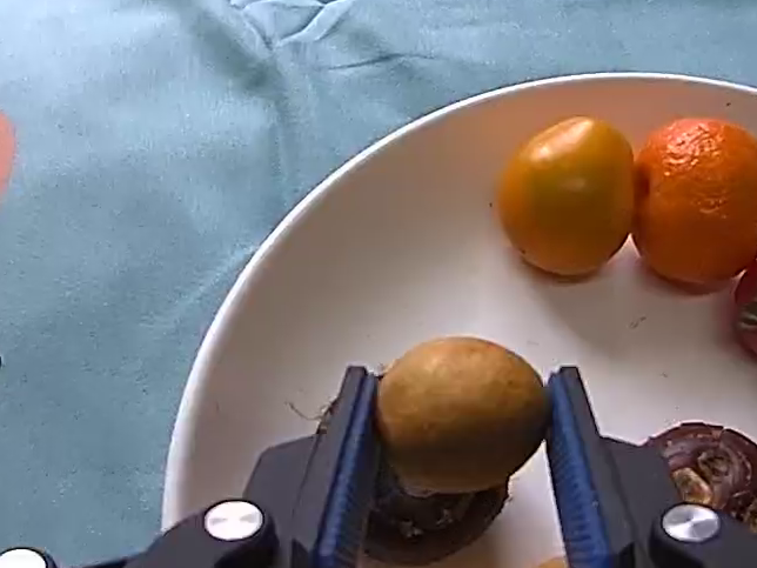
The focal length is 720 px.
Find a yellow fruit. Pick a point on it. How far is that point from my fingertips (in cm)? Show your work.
Where the fingertips would meet: at (457, 389), depth ≈ 13.1 cm
Yellow fruit: at (563, 195), depth ≈ 18.6 cm
Ahead = object depth − fingertip depth = 18.6 − 13.1 = 5.5 cm
Right of the fingertips ≈ 2.7 cm
Down from the fingertips ≈ -3.6 cm
Distance = √(ahead² + right² + down²) = √(5.5² + 2.7² + (-3.6)²) = 7.1 cm
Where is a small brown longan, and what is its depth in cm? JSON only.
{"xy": [459, 409], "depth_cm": 10.9}
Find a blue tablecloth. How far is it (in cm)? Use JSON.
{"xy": [106, 19], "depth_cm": 25.4}
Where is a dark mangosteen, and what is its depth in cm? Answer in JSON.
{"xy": [424, 521], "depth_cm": 13.8}
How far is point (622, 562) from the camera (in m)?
0.07
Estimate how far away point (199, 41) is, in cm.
24.5
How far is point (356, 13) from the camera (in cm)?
26.0
